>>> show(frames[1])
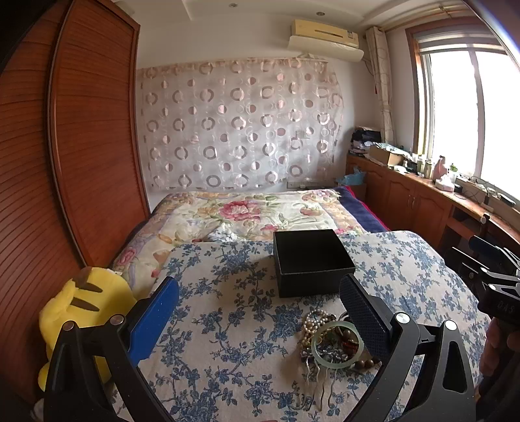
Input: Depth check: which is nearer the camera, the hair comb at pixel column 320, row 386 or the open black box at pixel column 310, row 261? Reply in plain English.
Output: Between the hair comb at pixel column 320, row 386 and the open black box at pixel column 310, row 261, the one that comes first in depth is the hair comb.
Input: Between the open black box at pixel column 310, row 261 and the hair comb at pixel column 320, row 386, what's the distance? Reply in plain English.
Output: The hair comb at pixel column 320, row 386 lies at a distance from the open black box at pixel column 310, row 261 of about 0.25 m.
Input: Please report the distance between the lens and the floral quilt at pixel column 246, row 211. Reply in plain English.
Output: The z-distance from the camera to the floral quilt at pixel column 246, row 211 is 1.29 m.
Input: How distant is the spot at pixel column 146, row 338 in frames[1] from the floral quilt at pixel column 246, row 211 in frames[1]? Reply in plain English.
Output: Straight-line distance, the floral quilt at pixel column 246, row 211 in frames[1] to the spot at pixel column 146, row 338 in frames[1]: 1.23 m.
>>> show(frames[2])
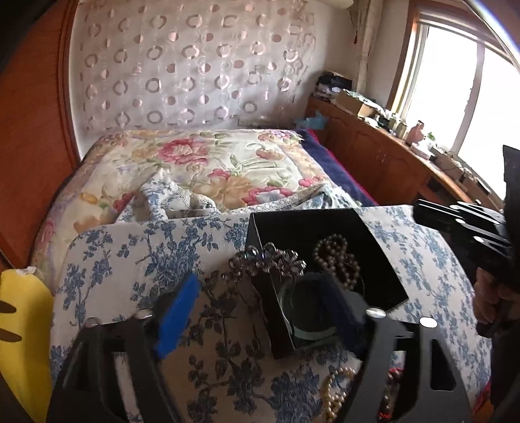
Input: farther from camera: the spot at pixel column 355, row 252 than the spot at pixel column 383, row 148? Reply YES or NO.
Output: NO
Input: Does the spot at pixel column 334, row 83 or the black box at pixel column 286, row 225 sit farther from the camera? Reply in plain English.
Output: Of the spot at pixel column 334, row 83 and the black box at pixel column 286, row 225, the one with the larger depth is the spot at pixel column 334, row 83.
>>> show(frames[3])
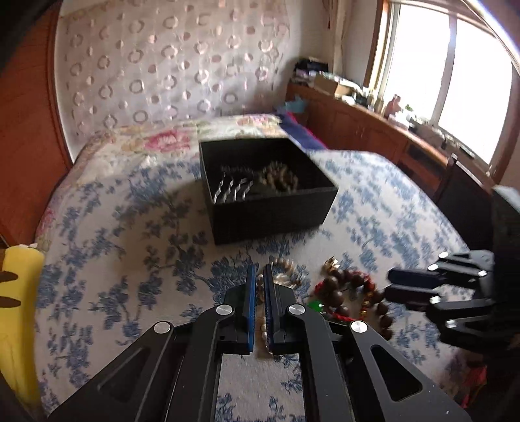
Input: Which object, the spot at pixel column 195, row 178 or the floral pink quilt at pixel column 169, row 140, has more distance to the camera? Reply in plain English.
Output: Measured from the camera, the farther of the spot at pixel column 195, row 178 and the floral pink quilt at pixel column 169, row 140 is the floral pink quilt at pixel column 169, row 140.
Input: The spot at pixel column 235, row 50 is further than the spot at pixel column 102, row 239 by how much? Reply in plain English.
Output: From the camera, the spot at pixel column 235, row 50 is more distant than the spot at pixel column 102, row 239 by 1.22 m.
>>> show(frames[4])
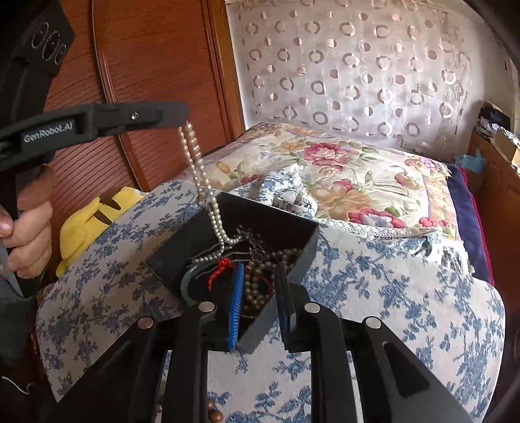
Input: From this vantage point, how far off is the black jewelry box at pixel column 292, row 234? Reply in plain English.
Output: From where the picture was taken, the black jewelry box at pixel column 292, row 234 is about 0.20 m away.
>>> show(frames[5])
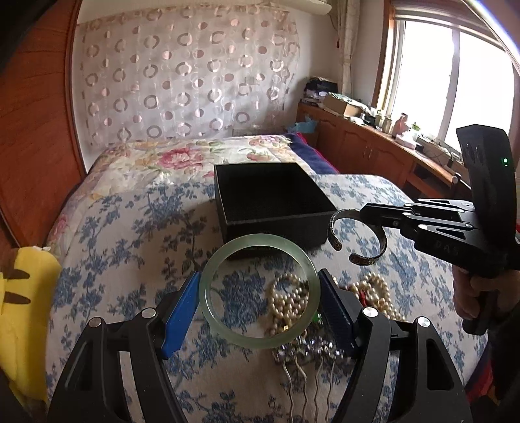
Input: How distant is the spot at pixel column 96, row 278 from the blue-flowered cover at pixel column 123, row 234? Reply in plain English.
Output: The vector from the blue-flowered cover at pixel column 123, row 234 to the spot at pixel column 96, row 278 has a length of 0.08 m.
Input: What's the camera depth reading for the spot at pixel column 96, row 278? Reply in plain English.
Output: The distance from the camera to the spot at pixel column 96, row 278 is 0.17 m.
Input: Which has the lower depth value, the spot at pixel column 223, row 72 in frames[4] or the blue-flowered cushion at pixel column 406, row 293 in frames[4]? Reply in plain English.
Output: Of the spot at pixel column 223, row 72 in frames[4] and the blue-flowered cushion at pixel column 406, row 293 in frames[4], the lower depth value goes to the blue-flowered cushion at pixel column 406, row 293 in frames[4].
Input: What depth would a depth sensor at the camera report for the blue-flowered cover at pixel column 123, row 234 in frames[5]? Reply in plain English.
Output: The camera depth at the blue-flowered cover at pixel column 123, row 234 in frames[5] is 0.23 m.
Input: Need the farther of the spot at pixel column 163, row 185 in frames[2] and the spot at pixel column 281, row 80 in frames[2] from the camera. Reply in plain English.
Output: For the spot at pixel column 163, row 185 in frames[2] versus the spot at pixel column 281, row 80 in frames[2], the deeper object is the spot at pixel column 281, row 80 in frames[2].
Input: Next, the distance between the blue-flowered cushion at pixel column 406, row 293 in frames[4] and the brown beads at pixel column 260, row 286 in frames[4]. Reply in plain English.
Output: The distance from the blue-flowered cushion at pixel column 406, row 293 in frames[4] to the brown beads at pixel column 260, row 286 in frames[4] is 0.16 m.
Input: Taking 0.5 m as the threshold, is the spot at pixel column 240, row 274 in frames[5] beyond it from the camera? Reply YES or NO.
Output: NO
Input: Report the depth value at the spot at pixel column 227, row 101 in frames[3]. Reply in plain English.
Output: Relative to the camera, the spot at pixel column 227, row 101 in frames[3] sits at a depth of 1.78 m.
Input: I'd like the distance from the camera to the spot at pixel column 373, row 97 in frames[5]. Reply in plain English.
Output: The camera sees the spot at pixel column 373, row 97 in frames[5] at a depth of 1.47 m.
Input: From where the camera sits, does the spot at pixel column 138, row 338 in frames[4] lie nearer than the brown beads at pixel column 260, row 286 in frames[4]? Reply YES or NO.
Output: YES
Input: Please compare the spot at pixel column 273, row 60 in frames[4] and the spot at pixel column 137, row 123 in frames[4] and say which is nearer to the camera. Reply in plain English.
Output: Measured from the camera, the closer of the spot at pixel column 273, row 60 in frames[4] and the spot at pixel column 137, row 123 in frames[4] is the spot at pixel column 137, row 123 in frames[4].
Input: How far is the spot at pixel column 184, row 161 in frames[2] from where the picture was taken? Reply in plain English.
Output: The spot at pixel column 184, row 161 in frames[2] has a depth from the camera of 0.86 m.
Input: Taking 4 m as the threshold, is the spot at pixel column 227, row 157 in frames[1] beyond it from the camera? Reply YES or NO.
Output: NO
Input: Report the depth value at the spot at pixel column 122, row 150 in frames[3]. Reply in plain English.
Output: Measured from the camera, the spot at pixel column 122, row 150 in frames[3] is 0.85 m away.
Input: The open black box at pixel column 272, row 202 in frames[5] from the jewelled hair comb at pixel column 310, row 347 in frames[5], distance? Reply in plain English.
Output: The direct distance between the open black box at pixel column 272, row 202 in frames[5] and the jewelled hair comb at pixel column 310, row 347 in frames[5] works out to 0.21 m.
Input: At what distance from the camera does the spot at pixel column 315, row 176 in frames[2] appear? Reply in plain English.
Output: The depth of the spot at pixel column 315, row 176 in frames[2] is 0.95 m.
